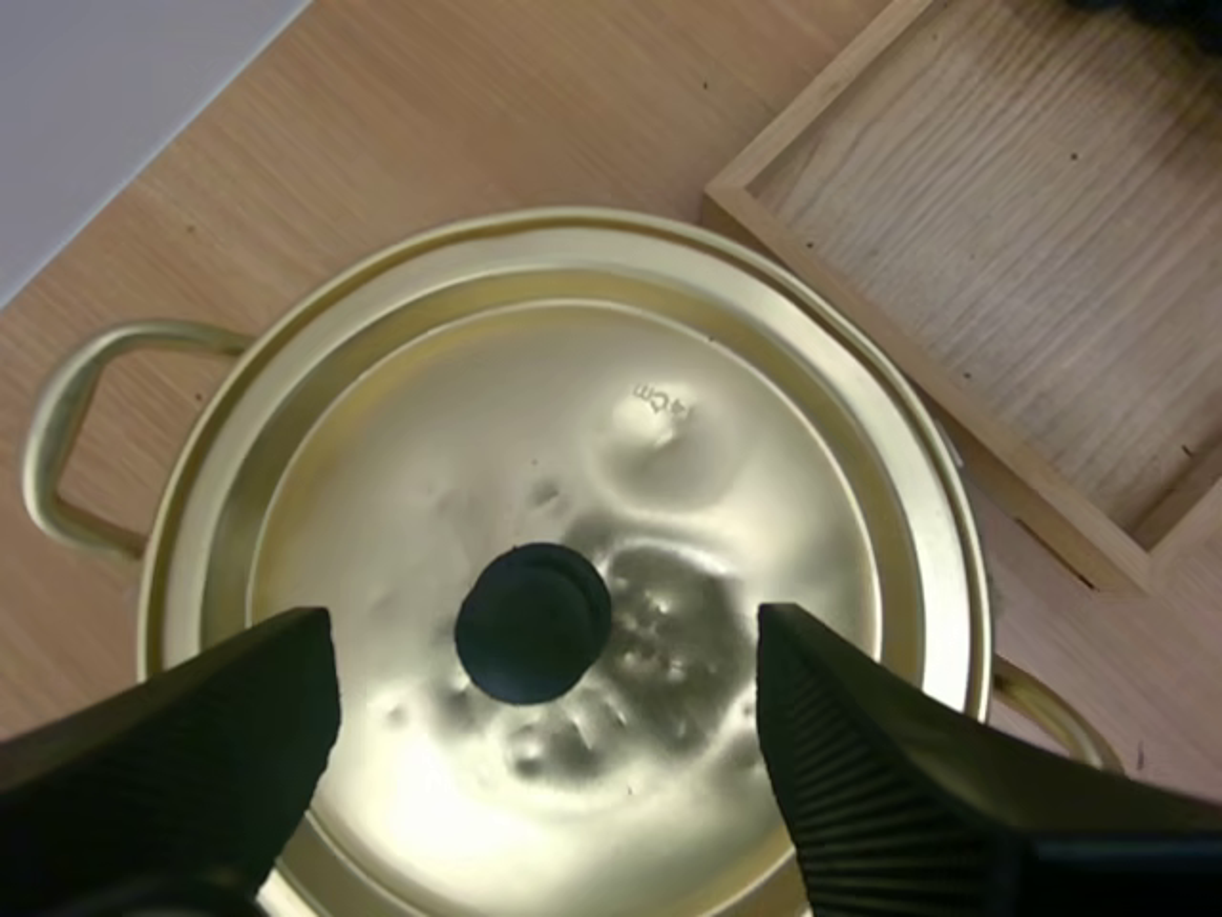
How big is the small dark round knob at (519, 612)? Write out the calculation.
Physical size: about 2.4 cm
Edge pixels: (478, 577), (586, 668)
Apparent size = sqrt((586 - 478)^2 + (668 - 577)^2) = 141 px
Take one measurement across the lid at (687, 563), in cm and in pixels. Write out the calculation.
Physical size: about 16.8 cm
Edge pixels: (149, 563), (980, 563)
Apparent size = 980 - 149 = 831 px
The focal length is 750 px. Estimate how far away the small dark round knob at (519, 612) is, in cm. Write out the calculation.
Depth = focal length * physical size / apparent size = 750 * 2.4 / 141 = 12.8 cm
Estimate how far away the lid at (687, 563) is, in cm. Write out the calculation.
Depth = focal length * physical size / apparent size = 750 * 16.8 / 831 = 15.2 cm
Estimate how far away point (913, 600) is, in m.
0.147
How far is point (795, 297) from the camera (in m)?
0.153
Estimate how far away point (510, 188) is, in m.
0.234
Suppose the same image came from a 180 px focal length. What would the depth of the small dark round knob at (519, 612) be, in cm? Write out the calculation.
Depth = focal length * physical size / apparent size = 180 * 2.4 / 141 = 3.1 cm
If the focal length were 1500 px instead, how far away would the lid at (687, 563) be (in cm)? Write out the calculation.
Depth = focal length * physical size / apparent size = 1500 * 16.8 / 831 = 30.3 cm
